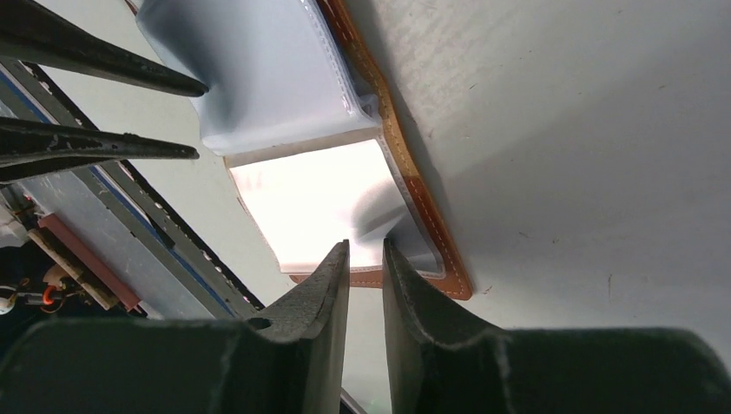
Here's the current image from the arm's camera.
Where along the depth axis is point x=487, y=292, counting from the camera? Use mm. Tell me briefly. Somewhere near 138 mm.
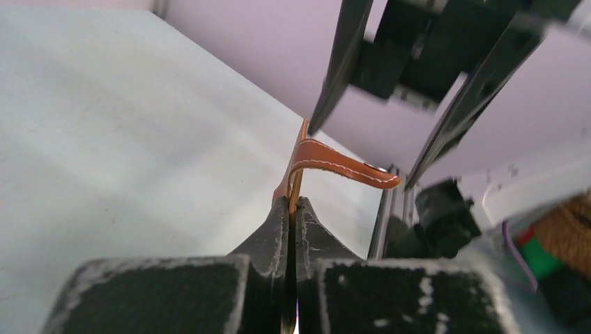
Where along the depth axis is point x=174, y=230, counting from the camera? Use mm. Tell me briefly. Somewhere near 335 mm.
